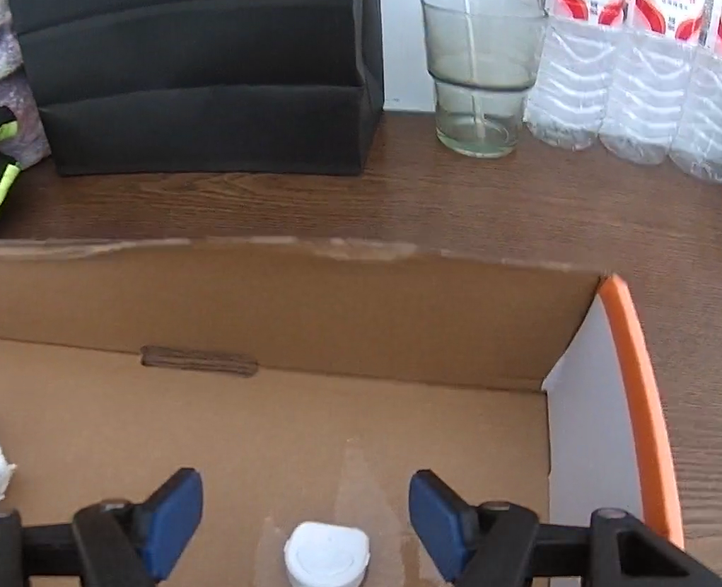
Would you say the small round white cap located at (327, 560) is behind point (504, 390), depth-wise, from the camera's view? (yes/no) no
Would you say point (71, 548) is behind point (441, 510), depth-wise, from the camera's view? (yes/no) no
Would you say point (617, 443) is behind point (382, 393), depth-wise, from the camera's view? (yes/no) no
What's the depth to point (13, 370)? 22.8 cm
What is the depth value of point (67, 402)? 21.5 cm
